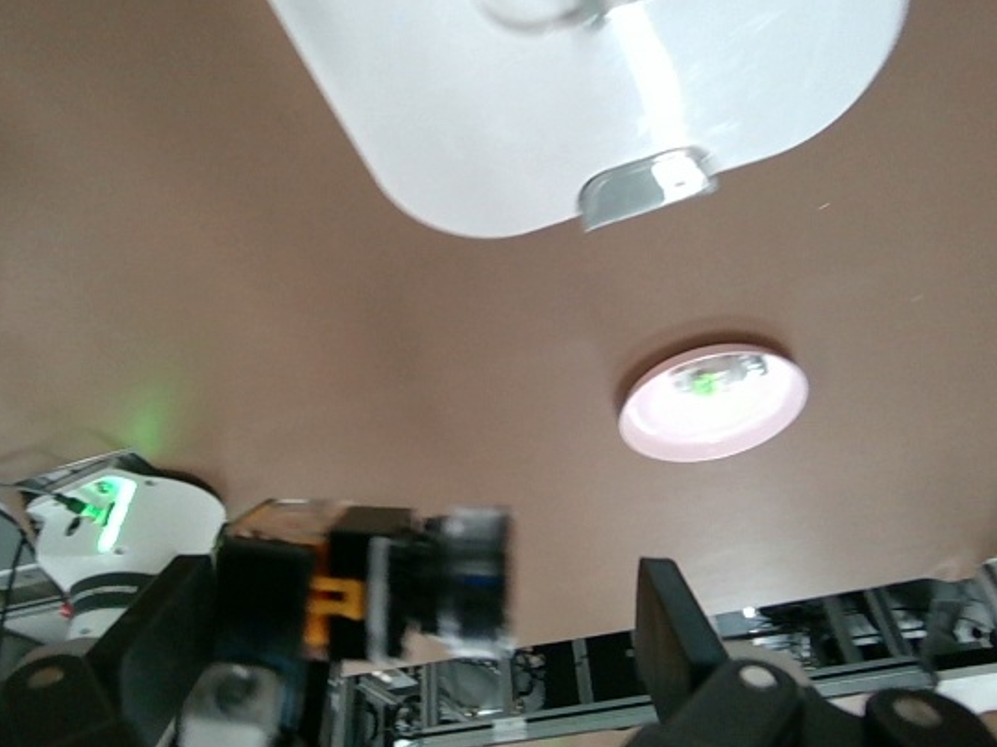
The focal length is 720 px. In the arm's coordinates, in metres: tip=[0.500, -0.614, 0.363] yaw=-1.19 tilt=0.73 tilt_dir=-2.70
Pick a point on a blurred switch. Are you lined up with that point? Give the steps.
Blurred switch: pixel (409, 579)
Spot straight below the gripper: (425, 596)
Offset right in the picture: about -0.003 m
Offset up in the picture: about 0.007 m
Picture right, in the arm's axes = (cos(yaw), sin(yaw)) = (cos(-1.19), sin(-1.19)) = (0.372, -0.928)
Picture up, in the arm's axes = (-sin(yaw), cos(yaw)) = (0.928, 0.372)
Move = offset right * picture right + offset up * picture up = -0.003 * (0.372, -0.928) + 0.007 * (0.928, 0.372) = (0.005, 0.005) m
New position = tip + move = (0.500, -0.614) + (0.005, 0.005) = (0.505, -0.609) m
Distance to move = sqrt(0.005^2 + 0.005^2) = 0.007 m
Lined up (within 0.02 m)? 0.007 < 0.02, so yes
